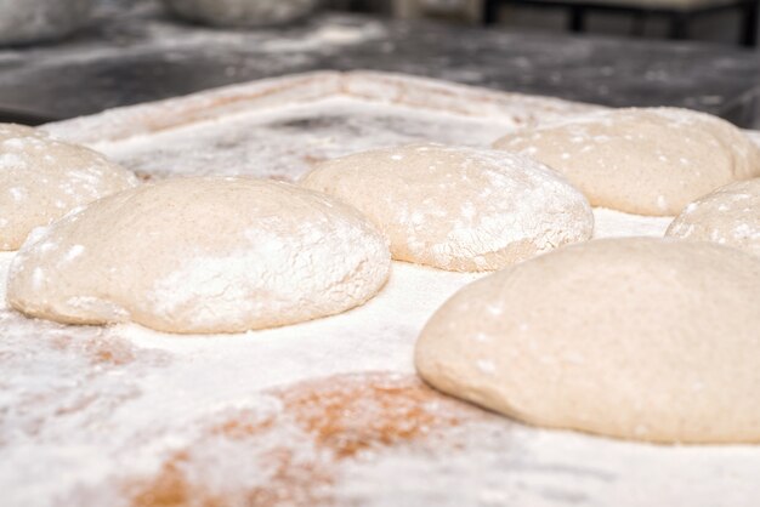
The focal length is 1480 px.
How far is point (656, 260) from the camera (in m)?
0.898
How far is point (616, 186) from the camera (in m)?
1.148
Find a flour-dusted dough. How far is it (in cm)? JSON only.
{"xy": [200, 257], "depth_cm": 94.7}
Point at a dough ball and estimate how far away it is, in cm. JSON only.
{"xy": [459, 203], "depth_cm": 103.9}
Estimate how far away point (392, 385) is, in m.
0.890
